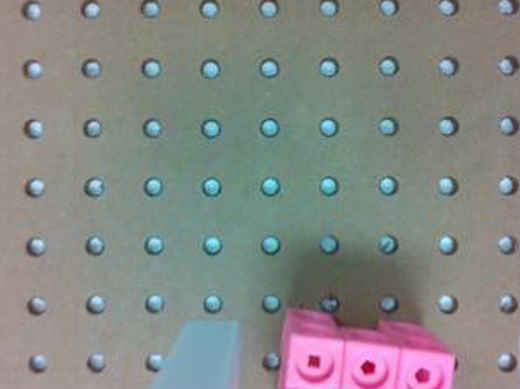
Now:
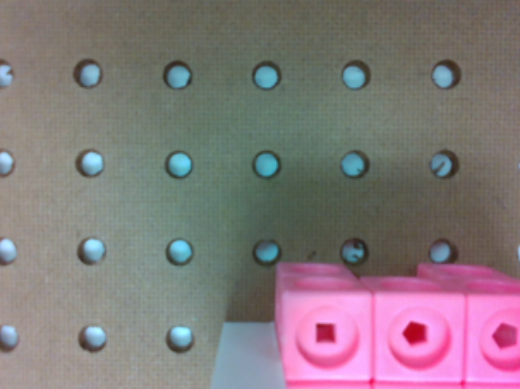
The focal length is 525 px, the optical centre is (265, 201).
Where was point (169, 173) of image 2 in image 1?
[205, 252]
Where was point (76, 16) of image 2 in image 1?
[145, 150]
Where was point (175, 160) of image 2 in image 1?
[210, 242]
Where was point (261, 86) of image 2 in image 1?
[267, 193]
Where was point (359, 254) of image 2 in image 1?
[333, 304]
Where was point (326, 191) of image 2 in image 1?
[311, 262]
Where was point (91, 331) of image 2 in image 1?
[153, 357]
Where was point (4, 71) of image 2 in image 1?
[96, 184]
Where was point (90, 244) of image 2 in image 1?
[153, 298]
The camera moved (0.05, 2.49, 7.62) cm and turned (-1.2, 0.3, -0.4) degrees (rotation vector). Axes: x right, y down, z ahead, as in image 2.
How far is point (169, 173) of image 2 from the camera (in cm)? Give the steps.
Same point in image 1: (205, 252)
Lens distortion: small
Corrected for the turn = (205, 252) rotated by (1.2, -0.3, 0.4) degrees = (202, 241)
Disparity in y = 241 - 173 = 68 px
Pixels from centre = 241 - 201 = 40 px
Depth = (focal length * move down - pixels from centre * move ahead) / disparity = (525 * 2.49 - 40 * 7.62) / 68 = (1307.25 - 304.8) / 68 = 1002.45 / 68 = 14.7 cm
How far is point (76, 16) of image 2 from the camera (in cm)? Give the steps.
Same point in image 1: (145, 150)
Lens distortion: small
Corrected for the turn = (145, 150) rotated by (1.2, -0.3, 0.4) degrees = (142, 138)
Disparity in y = 138 - 16 = 122 px
Pixels from centre = 138 - 201 = -63 px
Depth = (focal length * move down - pixels from centre * move ahead) / disparity = (525 * 2.49 - (-63) * 7.62) / 122 = (1307.25 - (-480.06)) / 122 = 1787.31 / 122 = 14.7 cm
